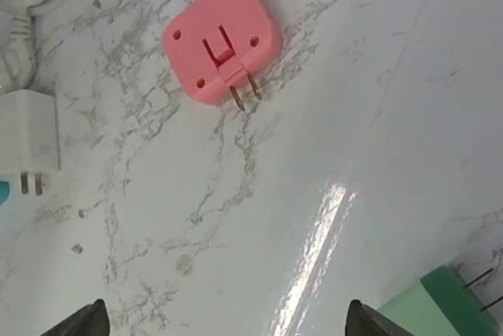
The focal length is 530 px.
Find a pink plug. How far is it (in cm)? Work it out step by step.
Pixel: (224, 37)
Edges: (180, 79), (270, 19)
Size in the image = √((270 - 180)² + (79 - 19)²) = 108 px
Real size ≈ 6.3 cm
Depth = focal length × real size / size in the image = 530 × 6.3 / 108 = 30.9 cm
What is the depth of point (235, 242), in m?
0.32
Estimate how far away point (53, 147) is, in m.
0.38
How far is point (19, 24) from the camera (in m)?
0.38
